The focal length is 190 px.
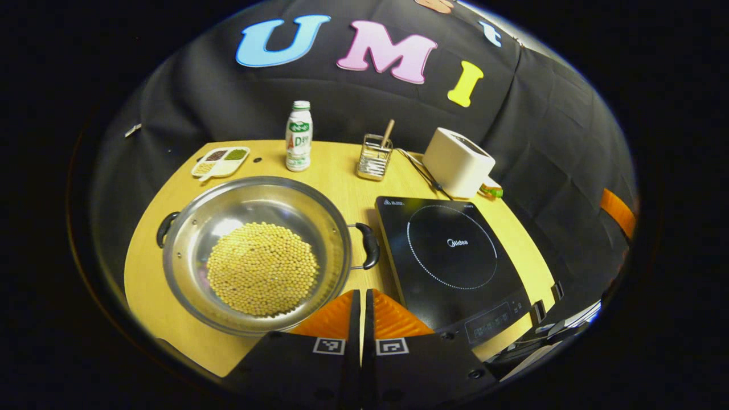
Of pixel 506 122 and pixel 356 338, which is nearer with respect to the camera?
pixel 356 338

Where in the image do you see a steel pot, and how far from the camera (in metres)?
[256, 250], 0.243 metres

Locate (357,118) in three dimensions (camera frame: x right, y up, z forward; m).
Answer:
(-0.027, 0.411, 0.653)

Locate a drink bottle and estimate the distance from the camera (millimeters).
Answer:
[298,136], 372 millimeters

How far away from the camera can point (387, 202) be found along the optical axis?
0.339m

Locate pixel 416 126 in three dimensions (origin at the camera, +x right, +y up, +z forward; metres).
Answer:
(0.232, 0.418, 0.715)

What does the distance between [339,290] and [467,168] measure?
1.460ft

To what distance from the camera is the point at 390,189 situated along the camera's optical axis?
1.523 feet

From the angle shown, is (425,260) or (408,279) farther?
(425,260)

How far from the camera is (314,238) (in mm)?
274

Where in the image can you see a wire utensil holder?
(374, 156)

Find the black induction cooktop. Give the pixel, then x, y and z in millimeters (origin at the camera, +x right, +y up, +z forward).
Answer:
(450, 250), at (142, -80, 273)

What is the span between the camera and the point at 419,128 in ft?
2.377

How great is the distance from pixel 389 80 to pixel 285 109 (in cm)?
42.2

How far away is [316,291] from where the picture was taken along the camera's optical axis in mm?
218

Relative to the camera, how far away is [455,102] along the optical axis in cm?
63.9

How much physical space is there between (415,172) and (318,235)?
422mm

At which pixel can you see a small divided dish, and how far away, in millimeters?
(221, 160), 388 millimeters

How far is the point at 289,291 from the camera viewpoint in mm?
211

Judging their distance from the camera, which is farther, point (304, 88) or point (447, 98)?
point (447, 98)

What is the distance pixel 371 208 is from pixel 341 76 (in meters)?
0.570

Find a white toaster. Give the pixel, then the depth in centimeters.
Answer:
[458, 162], 43.9 centimeters

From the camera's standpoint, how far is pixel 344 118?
639 mm
